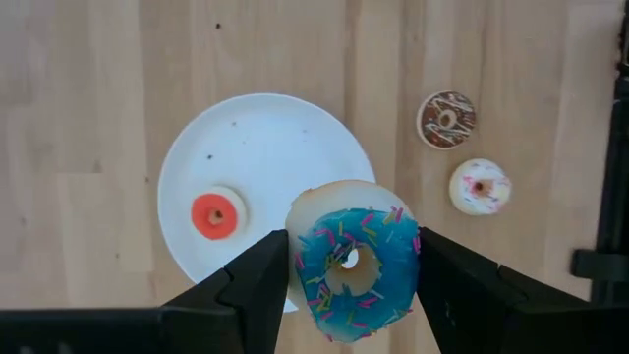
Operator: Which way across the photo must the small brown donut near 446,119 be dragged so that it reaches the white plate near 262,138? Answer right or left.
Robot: Left.
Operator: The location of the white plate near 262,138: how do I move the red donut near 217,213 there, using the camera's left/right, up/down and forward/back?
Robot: Right: 4.0 cm; up: 6.8 cm; forward: 0.5 cm.
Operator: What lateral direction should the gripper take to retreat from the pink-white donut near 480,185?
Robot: Left.
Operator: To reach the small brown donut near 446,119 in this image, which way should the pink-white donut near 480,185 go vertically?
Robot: Up.
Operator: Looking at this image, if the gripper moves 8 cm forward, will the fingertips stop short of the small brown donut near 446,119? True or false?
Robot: True.
